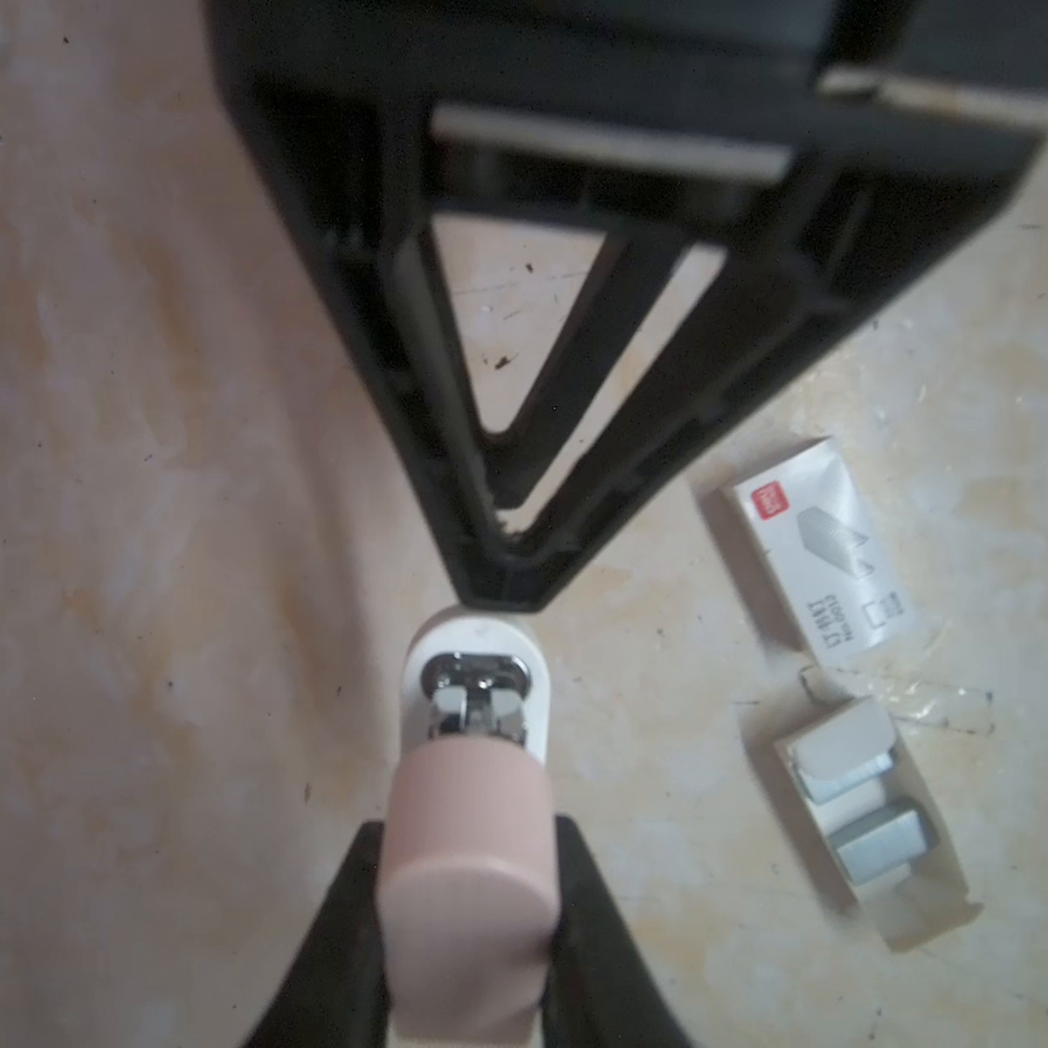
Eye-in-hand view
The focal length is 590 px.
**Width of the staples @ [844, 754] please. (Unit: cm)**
Approximately 2.1 cm

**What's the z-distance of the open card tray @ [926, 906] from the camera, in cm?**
Approximately 16.9 cm

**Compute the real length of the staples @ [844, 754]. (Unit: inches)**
Approximately 1.2 in

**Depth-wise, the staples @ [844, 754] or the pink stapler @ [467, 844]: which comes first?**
The pink stapler

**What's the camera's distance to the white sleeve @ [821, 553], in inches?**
Approximately 6.6 in

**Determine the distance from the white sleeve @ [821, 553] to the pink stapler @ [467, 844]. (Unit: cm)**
Approximately 14.4 cm

